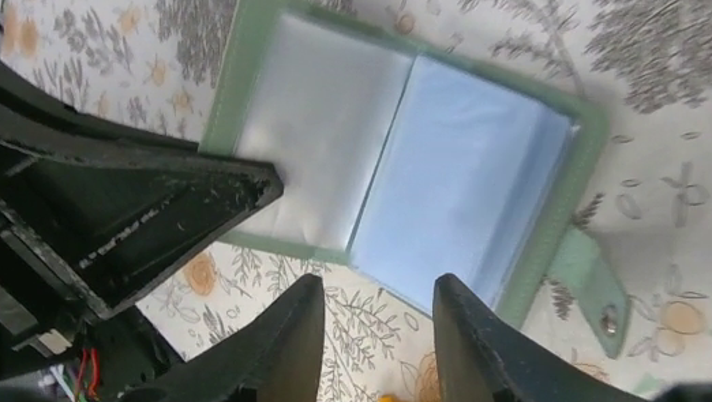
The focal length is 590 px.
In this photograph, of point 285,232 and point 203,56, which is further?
point 203,56

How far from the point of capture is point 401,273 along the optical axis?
24.8 cm

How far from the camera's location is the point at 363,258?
26.0 cm

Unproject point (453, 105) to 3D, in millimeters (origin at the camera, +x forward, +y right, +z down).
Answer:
(228, 38, -37)

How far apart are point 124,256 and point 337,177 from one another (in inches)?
3.48

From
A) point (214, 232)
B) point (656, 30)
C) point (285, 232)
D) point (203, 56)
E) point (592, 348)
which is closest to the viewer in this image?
point (656, 30)

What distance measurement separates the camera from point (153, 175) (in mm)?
219

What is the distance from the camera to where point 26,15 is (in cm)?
46.4

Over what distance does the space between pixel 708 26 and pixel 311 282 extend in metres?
0.15

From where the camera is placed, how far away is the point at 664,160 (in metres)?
0.19

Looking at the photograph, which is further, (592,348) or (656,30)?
(592,348)

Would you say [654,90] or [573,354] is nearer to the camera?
[654,90]

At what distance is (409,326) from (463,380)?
172 mm

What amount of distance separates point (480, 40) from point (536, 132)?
4.5 cm

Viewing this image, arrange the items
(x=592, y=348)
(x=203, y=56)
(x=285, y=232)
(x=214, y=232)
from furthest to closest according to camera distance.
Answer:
(x=203, y=56) > (x=285, y=232) > (x=214, y=232) > (x=592, y=348)

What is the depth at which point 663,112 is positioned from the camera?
0.19m

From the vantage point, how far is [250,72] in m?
0.22

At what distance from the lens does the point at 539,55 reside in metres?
0.22

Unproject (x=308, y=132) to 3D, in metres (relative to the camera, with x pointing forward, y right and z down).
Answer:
(0.236, -0.018, -0.027)

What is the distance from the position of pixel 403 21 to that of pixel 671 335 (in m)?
0.16

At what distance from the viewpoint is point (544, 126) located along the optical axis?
0.21m

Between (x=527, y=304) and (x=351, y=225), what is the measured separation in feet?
0.27

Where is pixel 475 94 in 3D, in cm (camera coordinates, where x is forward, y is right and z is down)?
(22.3, 4.5, -4.0)
